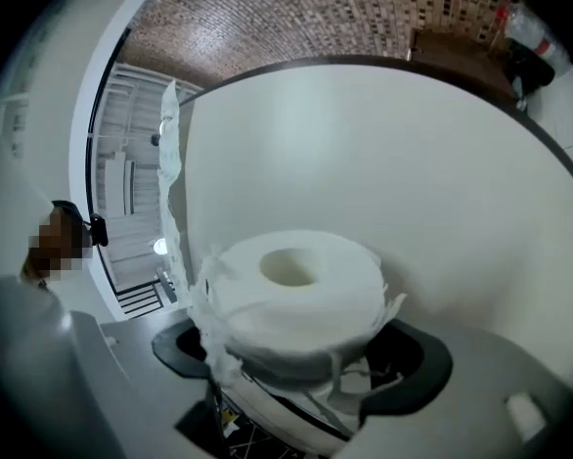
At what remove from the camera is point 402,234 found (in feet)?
0.343

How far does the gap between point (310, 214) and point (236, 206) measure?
0.433 feet

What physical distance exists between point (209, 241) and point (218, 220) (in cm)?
8.1

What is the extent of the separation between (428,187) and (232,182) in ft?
0.804

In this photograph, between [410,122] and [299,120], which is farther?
[299,120]

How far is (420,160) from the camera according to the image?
83mm

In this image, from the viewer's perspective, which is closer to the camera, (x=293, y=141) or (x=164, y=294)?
(x=293, y=141)

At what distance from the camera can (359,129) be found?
0.105 metres

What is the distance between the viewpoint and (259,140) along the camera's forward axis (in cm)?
17.2

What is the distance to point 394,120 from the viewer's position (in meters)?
0.086

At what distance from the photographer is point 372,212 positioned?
117 millimetres

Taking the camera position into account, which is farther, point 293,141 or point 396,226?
point 293,141

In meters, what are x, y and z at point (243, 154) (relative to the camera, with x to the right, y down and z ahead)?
(-0.061, -0.107, 0.194)

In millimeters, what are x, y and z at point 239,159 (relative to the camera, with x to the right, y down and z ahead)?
(-71, -104, 203)

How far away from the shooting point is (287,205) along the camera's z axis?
0.554 feet

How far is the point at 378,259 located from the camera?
0.120 meters

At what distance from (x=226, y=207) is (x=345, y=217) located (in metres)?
0.201
